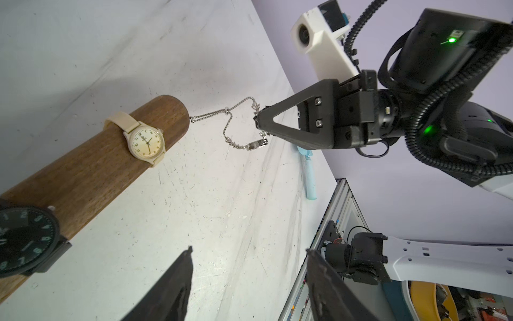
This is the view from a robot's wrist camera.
If the right half of the photo were blacked out, could you still see the part of the stand @ (91, 163)?
yes

After a pan to centre the cream watch that stops halfway, on which side of centre does the cream watch remain, left or right?
left

Nudging the cream watch sideways with fingers on its right side in the camera's view: toward the gripper or away from the gripper?
away from the gripper

